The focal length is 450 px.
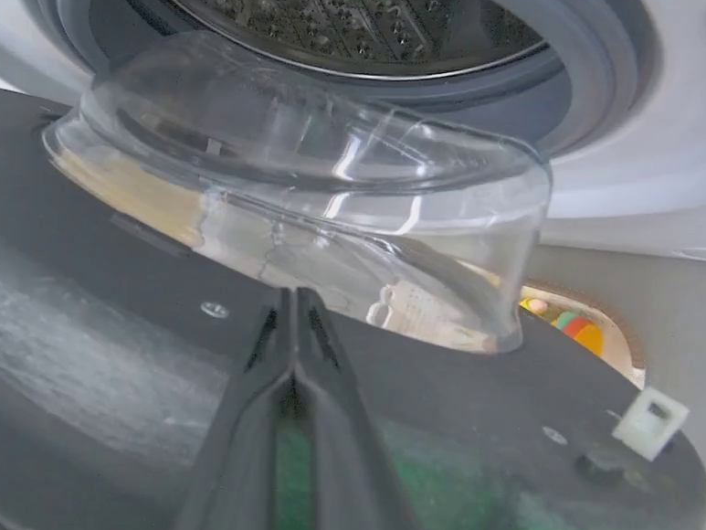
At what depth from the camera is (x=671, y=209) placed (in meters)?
0.35

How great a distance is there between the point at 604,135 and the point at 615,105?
0.04 metres

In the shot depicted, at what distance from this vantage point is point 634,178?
1.057 ft

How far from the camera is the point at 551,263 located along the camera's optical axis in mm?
654

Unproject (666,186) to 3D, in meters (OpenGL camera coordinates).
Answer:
(0.199, 0.050, -0.319)

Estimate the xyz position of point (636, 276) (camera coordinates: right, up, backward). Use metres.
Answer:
(0.339, -0.014, -0.597)

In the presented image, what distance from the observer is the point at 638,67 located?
20.7 cm

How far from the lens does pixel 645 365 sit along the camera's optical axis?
0.58 meters

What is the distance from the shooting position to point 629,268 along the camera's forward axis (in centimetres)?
60.4

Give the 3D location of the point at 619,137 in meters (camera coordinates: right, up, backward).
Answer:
(0.147, 0.071, -0.275)

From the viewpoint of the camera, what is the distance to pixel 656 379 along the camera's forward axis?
0.57m

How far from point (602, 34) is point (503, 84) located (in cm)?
12.5

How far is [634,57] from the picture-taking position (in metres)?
0.20

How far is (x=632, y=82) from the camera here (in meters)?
0.22
